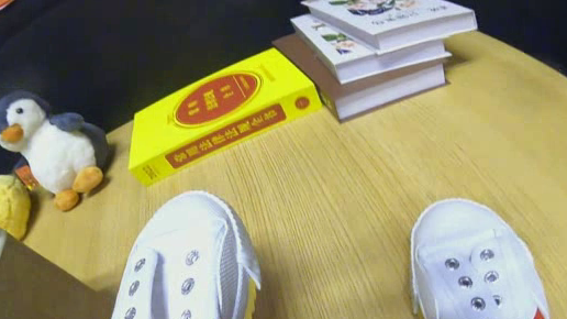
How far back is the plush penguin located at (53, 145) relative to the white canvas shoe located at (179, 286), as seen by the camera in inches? 12.2
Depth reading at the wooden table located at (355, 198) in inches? 13.0
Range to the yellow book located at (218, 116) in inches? 18.2
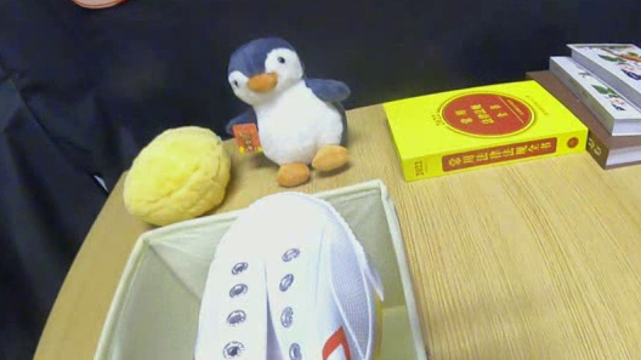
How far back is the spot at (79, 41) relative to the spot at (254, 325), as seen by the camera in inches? 23.1
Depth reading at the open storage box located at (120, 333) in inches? 8.8
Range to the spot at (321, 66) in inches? 29.4
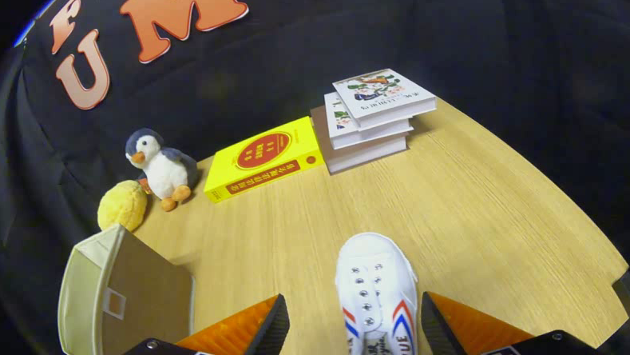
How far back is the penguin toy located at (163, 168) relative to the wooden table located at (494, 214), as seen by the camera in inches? 10.8
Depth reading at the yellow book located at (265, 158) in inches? 21.1
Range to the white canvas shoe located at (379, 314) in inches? 8.0
